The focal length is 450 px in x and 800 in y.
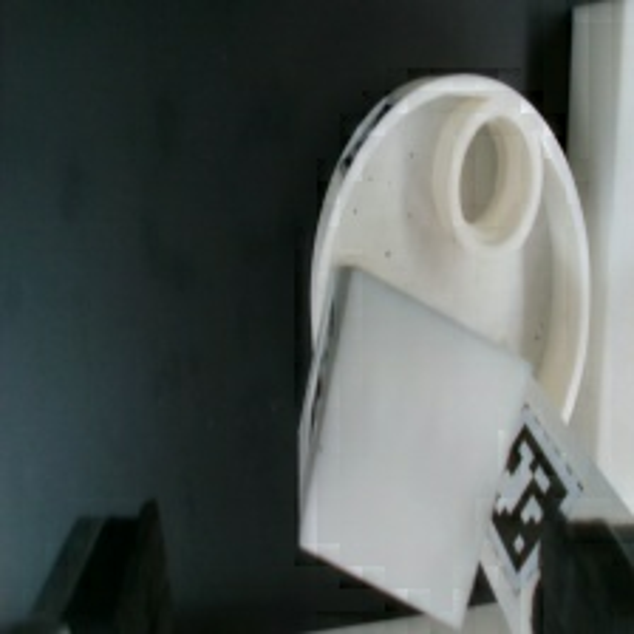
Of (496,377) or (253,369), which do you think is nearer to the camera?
(496,377)

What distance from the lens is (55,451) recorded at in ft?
0.644

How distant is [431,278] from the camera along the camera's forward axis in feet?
0.590

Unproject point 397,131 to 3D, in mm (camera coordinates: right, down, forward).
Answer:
(29, -39, 170)

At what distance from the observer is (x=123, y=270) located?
18.5 cm

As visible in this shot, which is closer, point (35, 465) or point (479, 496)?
point (479, 496)

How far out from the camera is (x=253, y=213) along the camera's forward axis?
18.3 centimetres

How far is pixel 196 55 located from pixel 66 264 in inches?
2.85

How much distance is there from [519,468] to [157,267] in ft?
0.467

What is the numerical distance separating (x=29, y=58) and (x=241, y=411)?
113mm

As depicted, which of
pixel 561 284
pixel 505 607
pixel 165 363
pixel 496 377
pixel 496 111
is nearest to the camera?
pixel 496 377

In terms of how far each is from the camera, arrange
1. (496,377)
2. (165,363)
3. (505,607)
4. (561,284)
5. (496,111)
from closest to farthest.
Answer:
(496,377) → (505,607) → (496,111) → (561,284) → (165,363)

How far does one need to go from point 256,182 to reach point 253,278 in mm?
23

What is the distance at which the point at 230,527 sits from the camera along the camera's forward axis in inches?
8.15

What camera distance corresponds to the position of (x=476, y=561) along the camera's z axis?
89mm

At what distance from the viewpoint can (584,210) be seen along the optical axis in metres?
0.171

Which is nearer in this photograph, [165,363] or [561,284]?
[561,284]

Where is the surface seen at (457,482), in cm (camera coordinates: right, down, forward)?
(2.6, 1.8, 8.6)

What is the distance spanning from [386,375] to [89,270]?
0.148 m

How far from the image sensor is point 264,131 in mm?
178

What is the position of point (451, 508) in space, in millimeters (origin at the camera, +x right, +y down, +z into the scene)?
(25, 21, 87)

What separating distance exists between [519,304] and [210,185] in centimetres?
12.7

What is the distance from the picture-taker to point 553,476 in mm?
129
